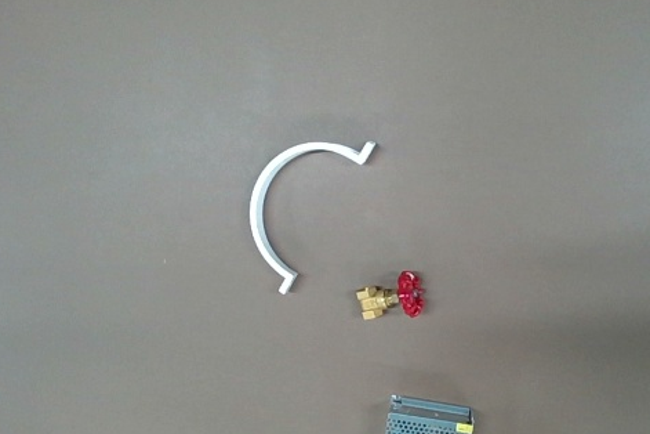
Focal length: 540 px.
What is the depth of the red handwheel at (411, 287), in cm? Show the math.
Physical span ≈ 4.9 cm
Edge pixels: (411, 271), (411, 315)
Span in pixels = 315 - 271 = 44 px
Distance from the camera = focal length × physical span / span in pixels = 540 × 4.9 / 44 = 60.1 cm
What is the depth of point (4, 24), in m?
0.612
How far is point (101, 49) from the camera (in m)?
0.609
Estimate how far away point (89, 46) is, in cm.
60.9
